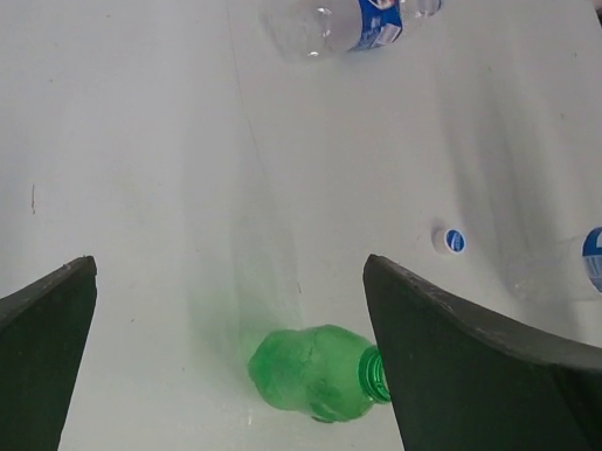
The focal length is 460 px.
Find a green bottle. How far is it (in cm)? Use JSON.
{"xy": [323, 373], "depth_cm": 28.0}
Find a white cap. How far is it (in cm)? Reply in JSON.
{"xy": [448, 240], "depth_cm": 48.6}
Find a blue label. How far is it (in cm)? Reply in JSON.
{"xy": [380, 20], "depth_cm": 49.9}
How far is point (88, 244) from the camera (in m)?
0.37
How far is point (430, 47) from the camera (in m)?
0.59
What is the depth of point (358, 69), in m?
0.53
